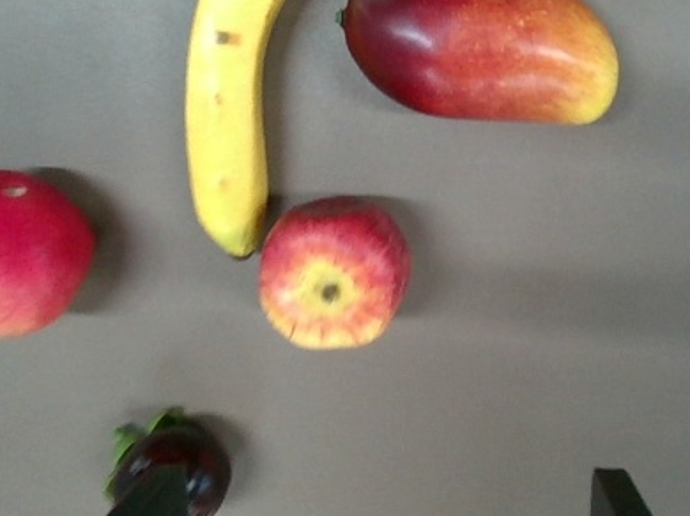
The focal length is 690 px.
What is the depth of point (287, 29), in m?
0.332
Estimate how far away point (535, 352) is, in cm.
37.0
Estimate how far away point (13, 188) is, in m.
0.315
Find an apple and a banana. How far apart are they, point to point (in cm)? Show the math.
Apple: pixel (331, 274), depth ≈ 29.7 cm
Banana: pixel (241, 43), depth ≈ 29.9 cm
Gap in the image plane ≈ 10.9 cm
Depth gap = 29.9 - 29.7 = 0.2 cm
Distance = sqrt(gap in the image plane^2 + depth gap^2) = sqrt(10.9^2 + 0.2^2) = 10.9 cm
